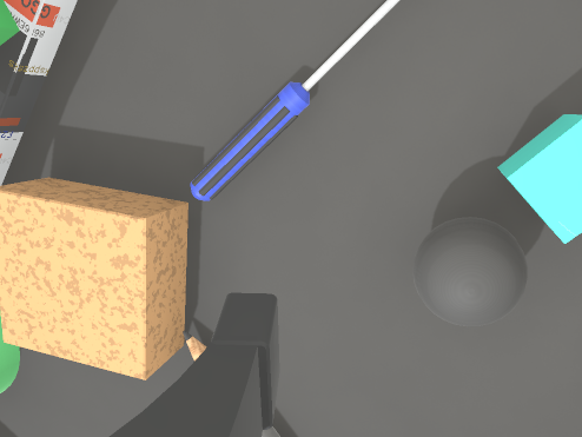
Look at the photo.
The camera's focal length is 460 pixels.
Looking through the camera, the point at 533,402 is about 201 millimetres away.
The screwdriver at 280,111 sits 195 millimetres from the camera.
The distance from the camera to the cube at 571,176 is 150 millimetres.
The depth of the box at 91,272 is 213 millimetres.
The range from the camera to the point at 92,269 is 213 millimetres.
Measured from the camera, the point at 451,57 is 182 millimetres away.
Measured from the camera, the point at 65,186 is 237 millimetres away.
